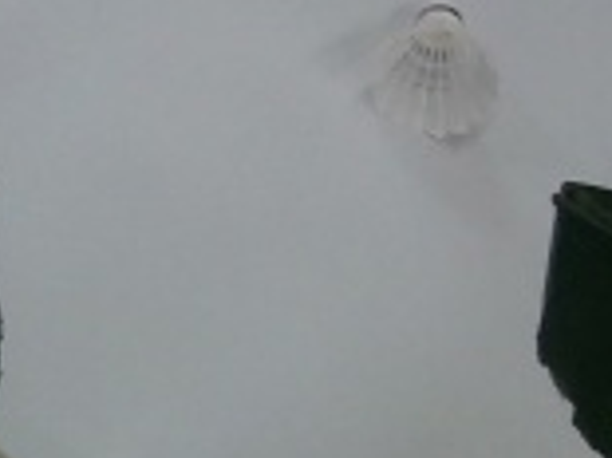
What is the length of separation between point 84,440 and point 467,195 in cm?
23.3

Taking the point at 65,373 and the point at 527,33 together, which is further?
the point at 527,33

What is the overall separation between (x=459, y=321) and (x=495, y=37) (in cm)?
18.5

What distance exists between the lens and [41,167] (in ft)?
1.206

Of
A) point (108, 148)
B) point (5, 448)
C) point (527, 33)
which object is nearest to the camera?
point (5, 448)

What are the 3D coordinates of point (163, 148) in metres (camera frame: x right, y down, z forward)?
(-0.067, -0.038, 0.396)

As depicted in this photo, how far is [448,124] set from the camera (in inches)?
18.41

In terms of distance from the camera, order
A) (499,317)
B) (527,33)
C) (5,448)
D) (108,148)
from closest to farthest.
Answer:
1. (5,448)
2. (108,148)
3. (499,317)
4. (527,33)

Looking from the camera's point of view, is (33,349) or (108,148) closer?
(33,349)

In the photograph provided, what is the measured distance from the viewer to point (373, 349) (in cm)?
39.6

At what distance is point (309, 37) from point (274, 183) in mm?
95

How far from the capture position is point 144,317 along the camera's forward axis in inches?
14.12

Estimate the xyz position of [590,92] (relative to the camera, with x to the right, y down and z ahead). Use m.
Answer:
(0.163, -0.080, 0.523)

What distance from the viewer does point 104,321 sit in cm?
35.1

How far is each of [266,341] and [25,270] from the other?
10.8cm

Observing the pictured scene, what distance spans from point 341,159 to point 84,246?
14.0 cm

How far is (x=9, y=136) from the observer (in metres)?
0.368

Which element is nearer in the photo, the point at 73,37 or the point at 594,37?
the point at 73,37

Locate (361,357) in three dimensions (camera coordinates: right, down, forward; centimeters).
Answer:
(2.3, 5.7, 39.2)

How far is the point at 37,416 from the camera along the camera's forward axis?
0.325m

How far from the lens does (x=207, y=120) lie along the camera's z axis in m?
0.413

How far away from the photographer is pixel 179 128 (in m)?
0.405

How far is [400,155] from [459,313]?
0.281 feet
